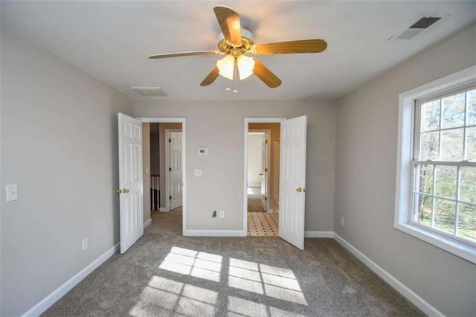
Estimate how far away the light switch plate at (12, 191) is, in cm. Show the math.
Edges: (11, 184), (11, 201)
True size: about 13.1 cm
Size in pixels = 201 - 184 = 17 px
Focal length: about 200 px
Depth = focal length * true size / size in pixels = 200 * 13.1 / 17 = 154.1 cm
